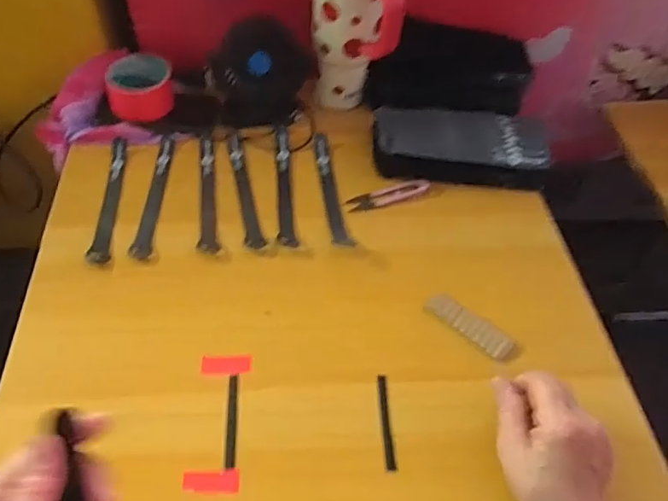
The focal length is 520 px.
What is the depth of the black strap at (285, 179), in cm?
64.5
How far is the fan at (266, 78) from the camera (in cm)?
68.3
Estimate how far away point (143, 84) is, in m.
0.679
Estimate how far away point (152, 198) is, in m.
0.638
